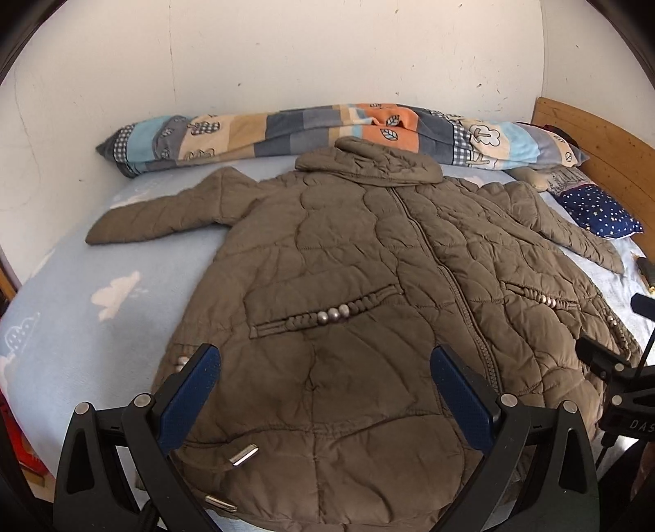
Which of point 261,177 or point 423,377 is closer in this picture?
point 423,377

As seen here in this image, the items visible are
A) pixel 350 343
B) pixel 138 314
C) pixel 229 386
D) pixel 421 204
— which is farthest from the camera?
pixel 421 204

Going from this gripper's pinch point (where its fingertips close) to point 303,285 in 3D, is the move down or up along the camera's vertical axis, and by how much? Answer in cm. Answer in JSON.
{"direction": "up", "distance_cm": 2.4}

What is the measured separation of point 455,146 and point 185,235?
2.453ft

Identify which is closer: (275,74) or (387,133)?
(387,133)

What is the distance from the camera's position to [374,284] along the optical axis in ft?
0.74

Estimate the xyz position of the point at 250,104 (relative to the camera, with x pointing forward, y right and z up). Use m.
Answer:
(0.944, -0.352, 0.787)

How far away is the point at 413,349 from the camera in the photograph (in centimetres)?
17.1

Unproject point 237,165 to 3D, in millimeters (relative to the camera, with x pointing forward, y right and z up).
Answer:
(646, -255, 312)

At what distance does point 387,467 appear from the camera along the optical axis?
111 millimetres

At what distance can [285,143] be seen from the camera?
0.65 metres

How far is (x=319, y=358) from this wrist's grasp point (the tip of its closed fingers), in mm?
54

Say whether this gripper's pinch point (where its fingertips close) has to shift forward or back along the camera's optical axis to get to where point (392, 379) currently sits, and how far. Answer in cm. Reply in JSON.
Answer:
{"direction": "forward", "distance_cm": 2.3}

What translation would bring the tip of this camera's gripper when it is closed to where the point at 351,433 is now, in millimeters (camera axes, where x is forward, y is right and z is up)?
(1, 16, -63)

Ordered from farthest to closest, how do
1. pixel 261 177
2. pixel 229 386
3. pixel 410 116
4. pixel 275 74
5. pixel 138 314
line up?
1. pixel 275 74
2. pixel 410 116
3. pixel 261 177
4. pixel 138 314
5. pixel 229 386

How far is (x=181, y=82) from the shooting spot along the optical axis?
0.82m

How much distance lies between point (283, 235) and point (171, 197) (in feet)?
1.05

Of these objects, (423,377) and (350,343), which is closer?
(423,377)

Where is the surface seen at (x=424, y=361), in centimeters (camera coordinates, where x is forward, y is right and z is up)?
(16.3, 7.0, -6.3)

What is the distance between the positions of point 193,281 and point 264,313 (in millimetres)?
139

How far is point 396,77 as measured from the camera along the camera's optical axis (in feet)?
2.78

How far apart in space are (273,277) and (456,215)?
28.4cm

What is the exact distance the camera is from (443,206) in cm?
37.7

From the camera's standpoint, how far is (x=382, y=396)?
146mm

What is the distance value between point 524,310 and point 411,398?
0.16 meters

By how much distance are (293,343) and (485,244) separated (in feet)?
0.86

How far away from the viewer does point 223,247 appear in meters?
0.28
